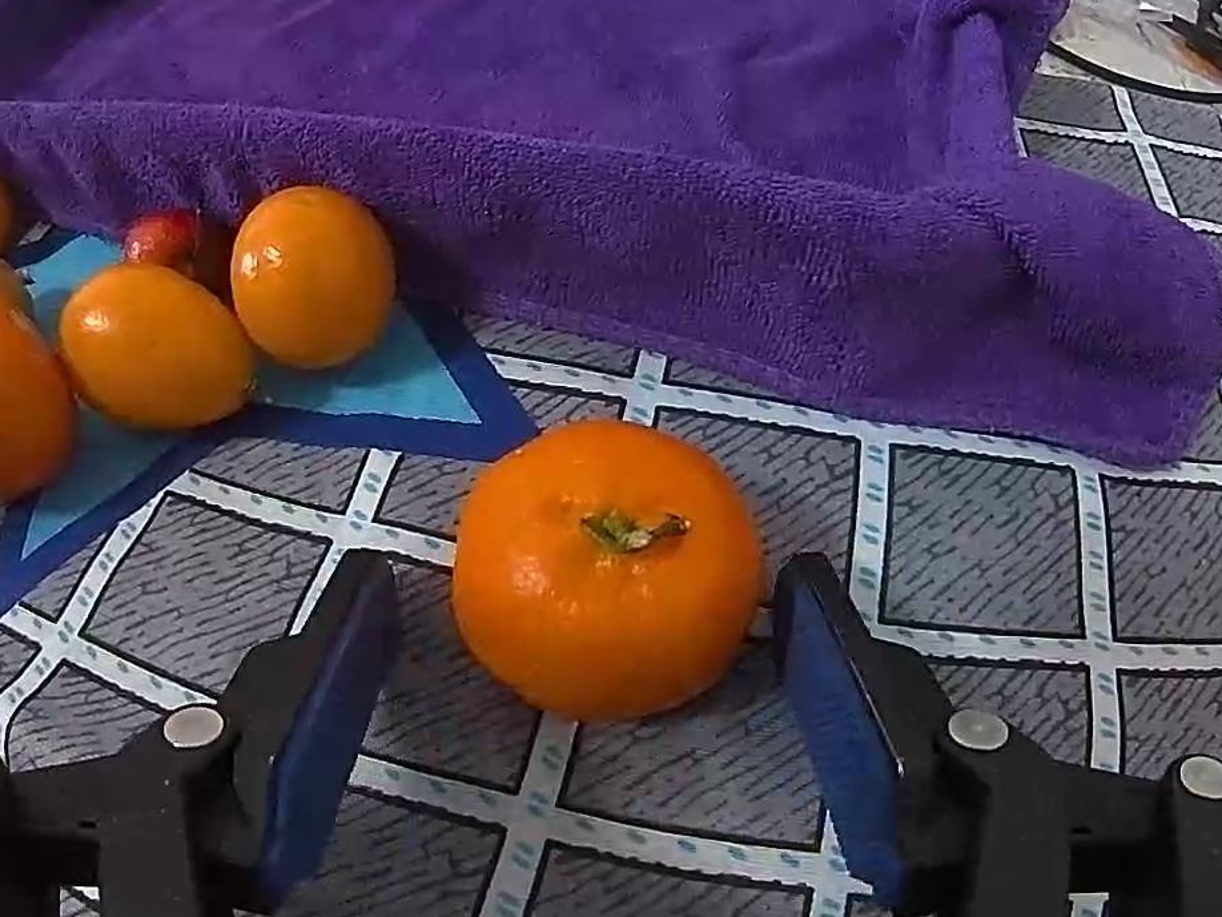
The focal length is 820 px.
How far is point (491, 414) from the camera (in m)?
0.148
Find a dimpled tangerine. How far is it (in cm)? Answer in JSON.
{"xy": [607, 566], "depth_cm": 9.6}
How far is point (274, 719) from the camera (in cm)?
7.5
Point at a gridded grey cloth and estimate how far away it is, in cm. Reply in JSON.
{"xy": [968, 560], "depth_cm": 12.3}
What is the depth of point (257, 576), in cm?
12.6
